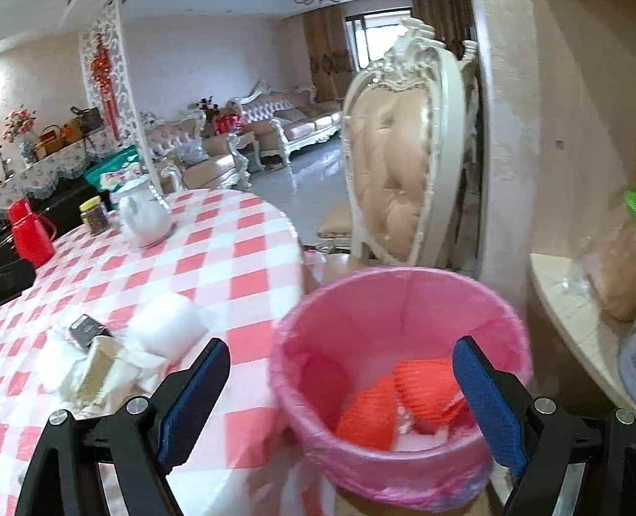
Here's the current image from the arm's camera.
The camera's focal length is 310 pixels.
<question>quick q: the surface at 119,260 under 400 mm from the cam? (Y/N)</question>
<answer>N.</answer>
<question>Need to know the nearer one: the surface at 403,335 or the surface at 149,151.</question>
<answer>surface at 403,335</answer>
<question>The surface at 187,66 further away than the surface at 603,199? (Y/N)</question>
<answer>Y.</answer>
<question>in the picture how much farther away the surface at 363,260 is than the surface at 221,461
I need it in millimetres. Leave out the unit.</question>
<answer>730</answer>
